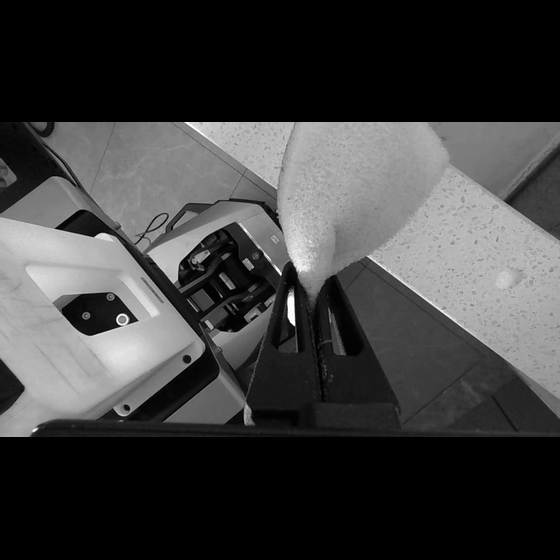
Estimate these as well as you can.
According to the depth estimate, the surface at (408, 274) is 0.269 meters from the camera.
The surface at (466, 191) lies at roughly 0.237 meters from the camera.
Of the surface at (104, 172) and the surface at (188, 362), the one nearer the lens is the surface at (188, 362).
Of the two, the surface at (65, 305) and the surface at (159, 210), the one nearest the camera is the surface at (65, 305).
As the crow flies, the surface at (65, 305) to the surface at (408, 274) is 0.434 meters.
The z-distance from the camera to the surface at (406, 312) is 1.270 meters.
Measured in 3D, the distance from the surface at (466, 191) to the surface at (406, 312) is 1.138 meters.
